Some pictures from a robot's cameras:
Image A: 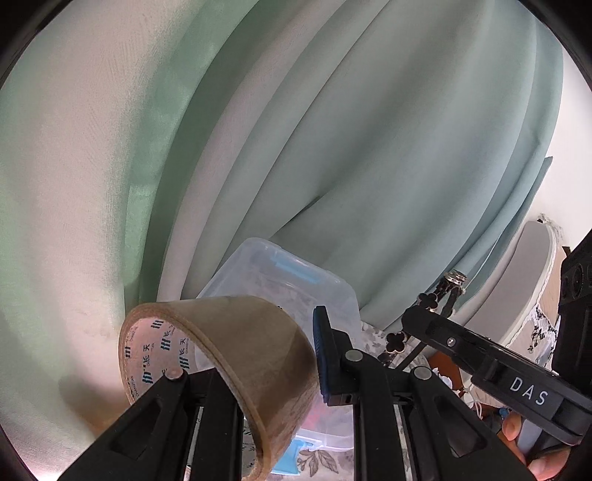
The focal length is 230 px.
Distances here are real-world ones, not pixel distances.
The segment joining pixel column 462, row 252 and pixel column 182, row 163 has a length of 60.5 cm.
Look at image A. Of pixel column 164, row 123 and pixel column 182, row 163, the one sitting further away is pixel column 182, row 163.
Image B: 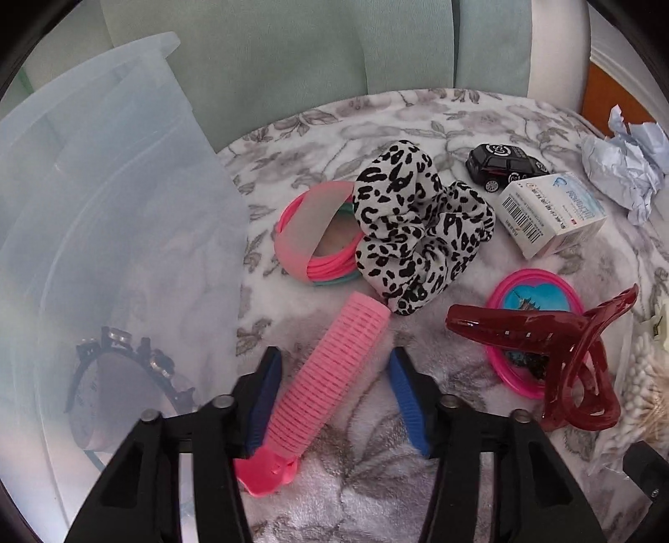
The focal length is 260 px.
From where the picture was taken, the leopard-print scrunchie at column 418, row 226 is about 11.1 cm away.
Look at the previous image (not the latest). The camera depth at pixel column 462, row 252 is 44.1 cm.
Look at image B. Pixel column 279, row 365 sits 11.5 cm from the camera.
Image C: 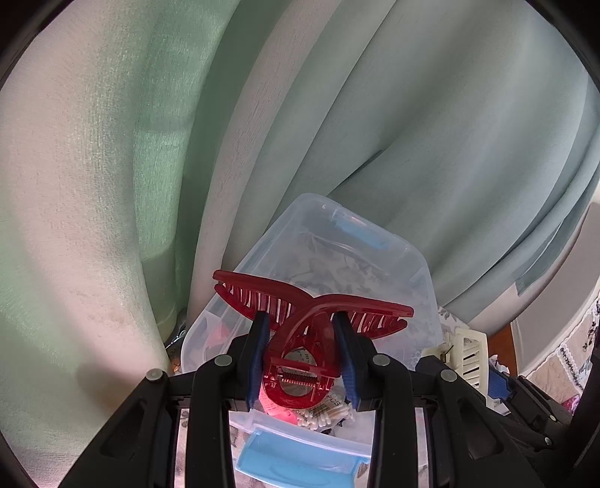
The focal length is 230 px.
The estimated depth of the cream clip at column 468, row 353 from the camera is 11.9 cm.
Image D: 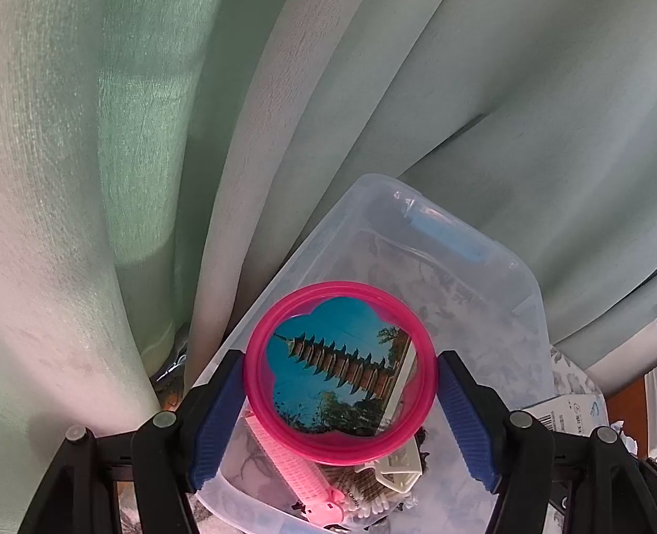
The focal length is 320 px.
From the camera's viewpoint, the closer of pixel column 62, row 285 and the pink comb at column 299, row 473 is pixel column 62, row 285.
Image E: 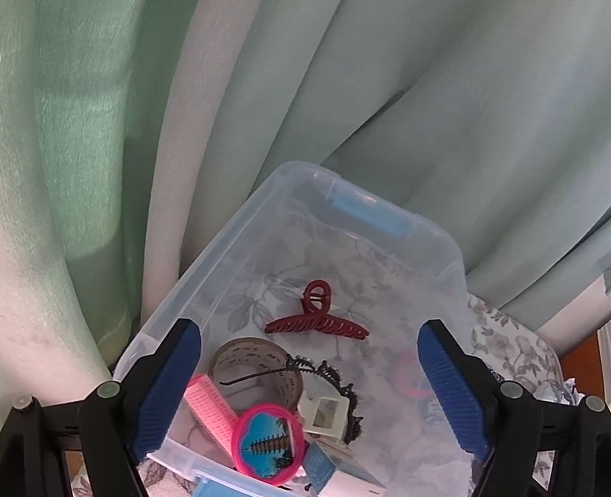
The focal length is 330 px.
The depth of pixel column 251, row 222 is 25.8 cm.
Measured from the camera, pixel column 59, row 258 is 13.6 cm away.
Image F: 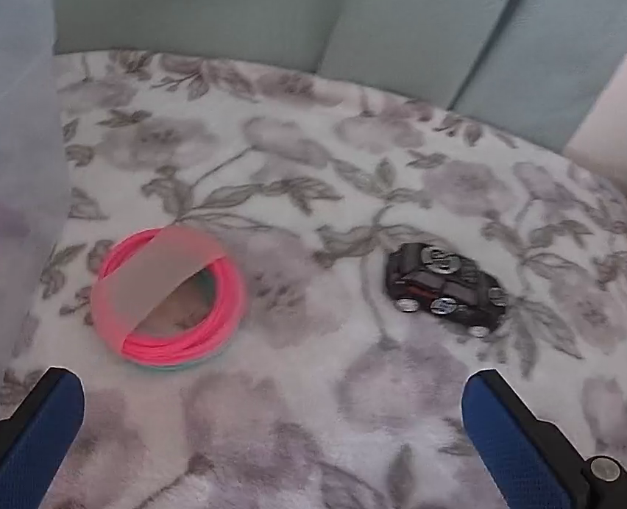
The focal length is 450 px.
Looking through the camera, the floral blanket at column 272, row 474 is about 16.8 cm away.
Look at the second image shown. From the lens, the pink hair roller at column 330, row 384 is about 10.2 cm away.
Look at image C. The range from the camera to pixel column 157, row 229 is 26.0 cm.
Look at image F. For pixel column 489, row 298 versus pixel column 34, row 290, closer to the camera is pixel column 34, row 290.
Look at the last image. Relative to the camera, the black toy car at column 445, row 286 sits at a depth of 21.7 cm.
